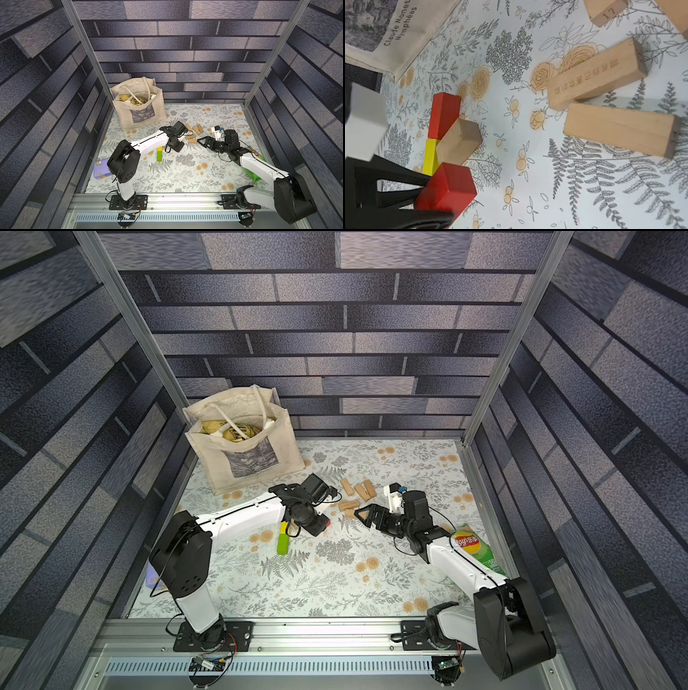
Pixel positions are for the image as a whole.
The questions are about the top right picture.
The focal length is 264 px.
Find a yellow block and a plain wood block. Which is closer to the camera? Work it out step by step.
Yellow block: at (431, 156), depth ≈ 35.7 cm
Plain wood block: at (458, 140), depth ≈ 31.1 cm
Compare the depths: 31.1 < 35.7
Answer: plain wood block
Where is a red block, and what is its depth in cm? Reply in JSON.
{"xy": [444, 114], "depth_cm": 36.1}
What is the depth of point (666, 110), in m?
0.172
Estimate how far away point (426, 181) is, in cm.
24.9
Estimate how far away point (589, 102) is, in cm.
21.6
